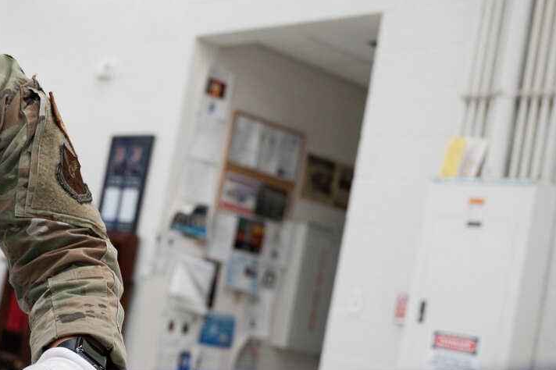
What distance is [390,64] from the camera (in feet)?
16.5

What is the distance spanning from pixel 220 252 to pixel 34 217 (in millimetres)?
5122

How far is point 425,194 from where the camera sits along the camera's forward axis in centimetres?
463

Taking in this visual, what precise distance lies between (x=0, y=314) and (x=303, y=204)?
2.35m

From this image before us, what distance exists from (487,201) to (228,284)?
8.49 ft

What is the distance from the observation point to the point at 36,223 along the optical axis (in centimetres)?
126

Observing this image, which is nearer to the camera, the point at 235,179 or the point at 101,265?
the point at 101,265

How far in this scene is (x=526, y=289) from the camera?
13.3ft

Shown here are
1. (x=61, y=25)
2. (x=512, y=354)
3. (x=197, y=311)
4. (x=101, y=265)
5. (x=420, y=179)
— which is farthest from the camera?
(x=61, y=25)

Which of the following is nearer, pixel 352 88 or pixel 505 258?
pixel 505 258

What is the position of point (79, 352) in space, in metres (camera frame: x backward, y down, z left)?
(-1.06, 0.19, 0.22)

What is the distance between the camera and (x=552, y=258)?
417 centimetres

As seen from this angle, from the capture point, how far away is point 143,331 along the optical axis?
6117 millimetres

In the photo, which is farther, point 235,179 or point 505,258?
point 235,179

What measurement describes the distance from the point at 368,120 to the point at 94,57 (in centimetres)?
262

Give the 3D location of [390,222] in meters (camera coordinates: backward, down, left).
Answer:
(-4.86, 0.18, -0.54)

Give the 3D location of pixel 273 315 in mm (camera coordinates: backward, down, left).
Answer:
(-6763, 909, 34)

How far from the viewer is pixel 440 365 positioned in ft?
13.7

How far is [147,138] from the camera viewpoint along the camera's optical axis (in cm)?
628

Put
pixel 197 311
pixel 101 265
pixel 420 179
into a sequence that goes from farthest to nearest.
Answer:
1. pixel 197 311
2. pixel 420 179
3. pixel 101 265

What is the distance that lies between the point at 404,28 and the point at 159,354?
8.28 ft

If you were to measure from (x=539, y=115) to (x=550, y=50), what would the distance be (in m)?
0.28

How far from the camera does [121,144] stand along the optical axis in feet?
21.4
